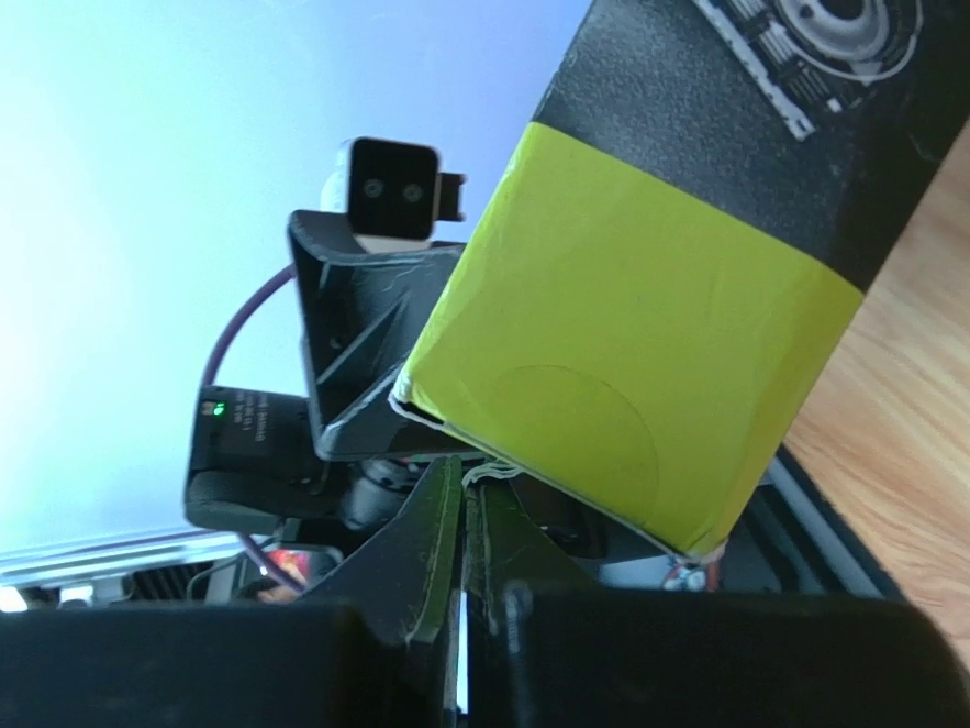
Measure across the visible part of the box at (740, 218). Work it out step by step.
True size ~ 6.0 cm
Edges: (538, 108), (866, 287)
Size in pixels = sqrt((866 - 538)**2 + (287 - 108)**2) = 374 px
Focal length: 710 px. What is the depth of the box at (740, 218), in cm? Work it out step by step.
Depth = focal length * true size / size in pixels = 710 * 6.0 / 374 = 11.4 cm
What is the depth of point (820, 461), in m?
0.28
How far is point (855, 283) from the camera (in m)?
0.11
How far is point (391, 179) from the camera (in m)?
0.31
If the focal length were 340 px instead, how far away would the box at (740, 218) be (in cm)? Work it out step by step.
Depth = focal length * true size / size in pixels = 340 * 6.0 / 374 = 5.5 cm
